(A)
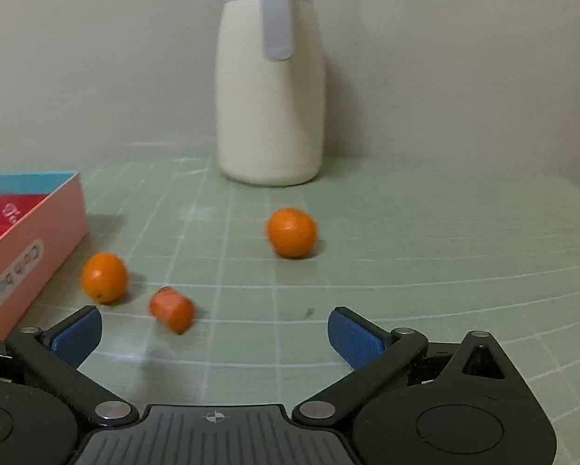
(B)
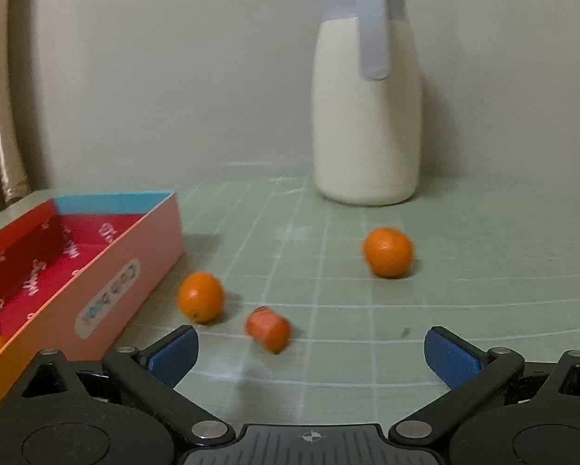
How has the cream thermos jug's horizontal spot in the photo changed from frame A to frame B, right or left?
Right.

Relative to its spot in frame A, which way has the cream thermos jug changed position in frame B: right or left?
Right.

